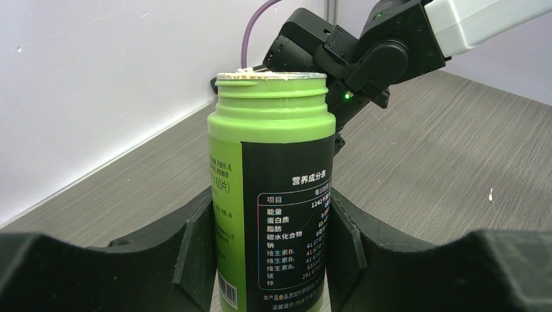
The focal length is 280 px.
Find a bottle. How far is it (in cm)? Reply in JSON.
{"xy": [271, 123], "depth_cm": 9.3}
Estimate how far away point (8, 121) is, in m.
0.444
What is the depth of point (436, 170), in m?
0.473
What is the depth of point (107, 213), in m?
0.480
